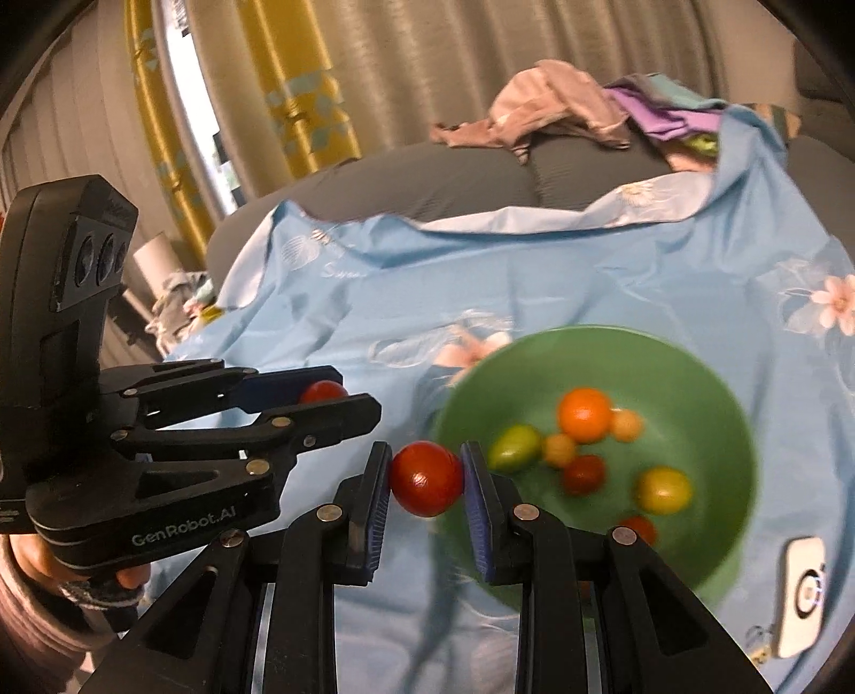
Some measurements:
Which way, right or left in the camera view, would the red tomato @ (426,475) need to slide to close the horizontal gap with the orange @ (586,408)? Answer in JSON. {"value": "right"}
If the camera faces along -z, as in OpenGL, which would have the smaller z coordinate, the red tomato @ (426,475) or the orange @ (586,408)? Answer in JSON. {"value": "the orange"}
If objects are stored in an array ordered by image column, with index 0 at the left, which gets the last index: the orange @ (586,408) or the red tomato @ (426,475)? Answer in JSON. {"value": "the orange"}
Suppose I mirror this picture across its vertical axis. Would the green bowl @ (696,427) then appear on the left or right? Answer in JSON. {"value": "left"}
